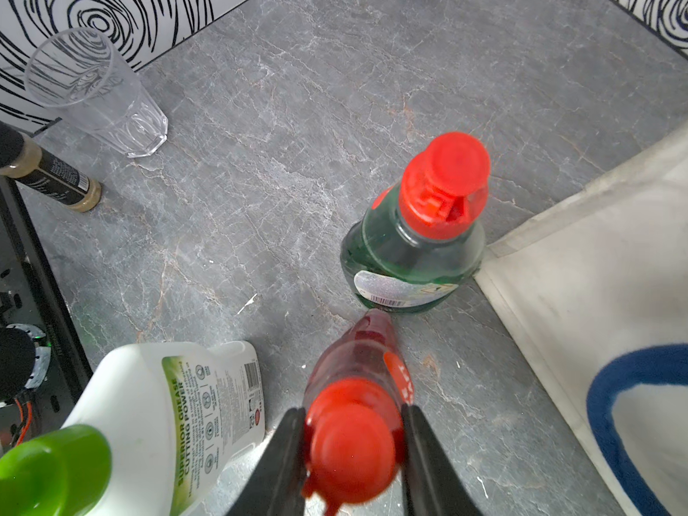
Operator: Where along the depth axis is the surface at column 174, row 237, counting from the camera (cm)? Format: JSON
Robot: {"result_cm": 32}
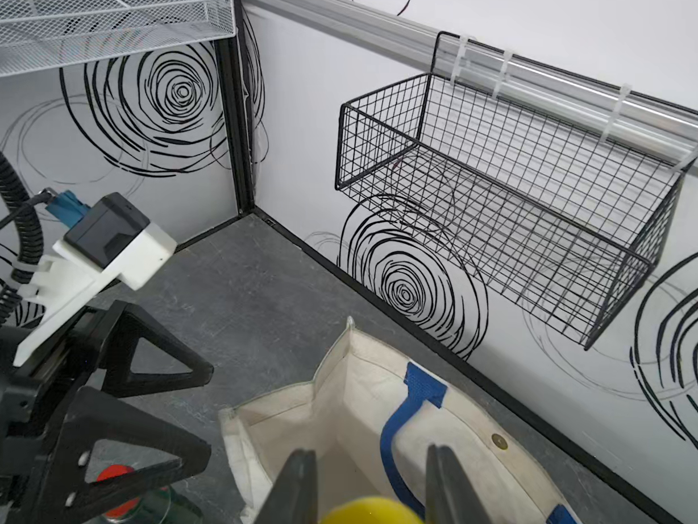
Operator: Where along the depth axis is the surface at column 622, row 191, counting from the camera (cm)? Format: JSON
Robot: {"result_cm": 35}
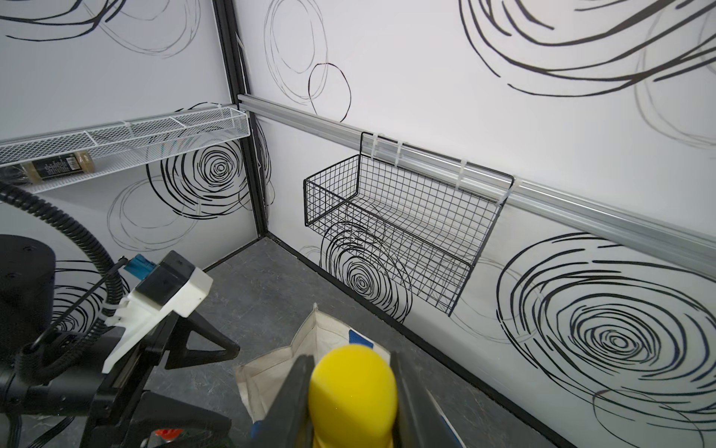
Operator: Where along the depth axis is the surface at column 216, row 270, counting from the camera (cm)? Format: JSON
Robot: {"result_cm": 75}
